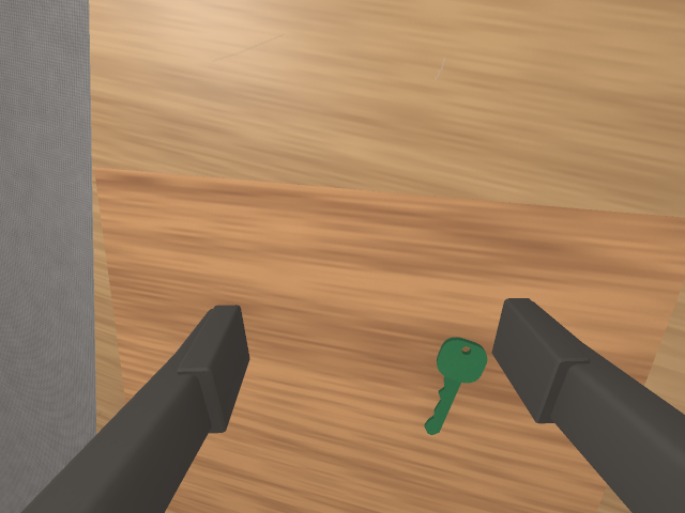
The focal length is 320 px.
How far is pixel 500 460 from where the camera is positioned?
15.4cm

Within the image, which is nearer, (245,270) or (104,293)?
(245,270)

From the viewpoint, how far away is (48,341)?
116.3 centimetres

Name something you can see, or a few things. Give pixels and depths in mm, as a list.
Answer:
- key (455, 374): 145 mm

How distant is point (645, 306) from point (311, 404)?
154 mm

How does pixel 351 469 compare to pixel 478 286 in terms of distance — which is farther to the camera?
pixel 351 469

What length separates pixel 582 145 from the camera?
0.378 feet

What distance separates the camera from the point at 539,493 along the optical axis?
0.503 ft

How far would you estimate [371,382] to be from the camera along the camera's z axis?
0.523 ft

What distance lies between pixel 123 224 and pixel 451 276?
169 millimetres

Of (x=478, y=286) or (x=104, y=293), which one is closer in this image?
(x=478, y=286)

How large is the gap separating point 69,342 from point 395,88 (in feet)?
4.820

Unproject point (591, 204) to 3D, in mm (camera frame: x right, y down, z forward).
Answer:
(93, -19, 119)

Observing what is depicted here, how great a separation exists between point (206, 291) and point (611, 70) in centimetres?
19.2

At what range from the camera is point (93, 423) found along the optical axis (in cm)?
122.1

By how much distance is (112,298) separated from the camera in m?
0.186

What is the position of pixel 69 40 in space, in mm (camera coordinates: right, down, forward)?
(-725, -574, 847)

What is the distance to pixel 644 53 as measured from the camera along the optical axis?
10.5cm
